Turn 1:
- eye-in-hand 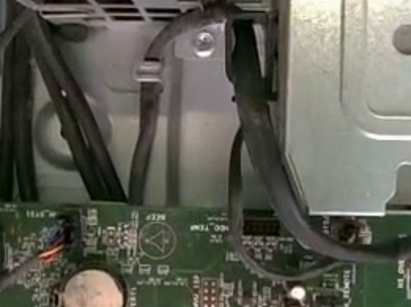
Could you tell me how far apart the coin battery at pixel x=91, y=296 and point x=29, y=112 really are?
Approx. 71 mm
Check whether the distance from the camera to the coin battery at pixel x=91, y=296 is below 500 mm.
Yes
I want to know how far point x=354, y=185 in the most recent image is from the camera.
Approx. 127 mm
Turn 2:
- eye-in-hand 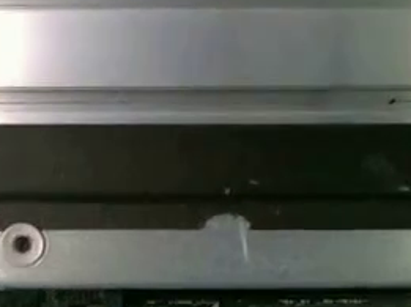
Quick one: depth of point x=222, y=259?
Approx. 71 mm
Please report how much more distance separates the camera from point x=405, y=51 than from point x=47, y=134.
Approx. 174 mm
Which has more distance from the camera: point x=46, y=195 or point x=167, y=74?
Point x=167, y=74
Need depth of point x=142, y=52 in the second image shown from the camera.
Approx. 242 mm
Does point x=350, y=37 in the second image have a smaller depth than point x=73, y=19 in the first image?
No
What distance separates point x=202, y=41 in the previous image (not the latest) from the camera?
Approx. 219 mm
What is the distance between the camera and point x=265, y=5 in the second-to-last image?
Approx. 152 mm
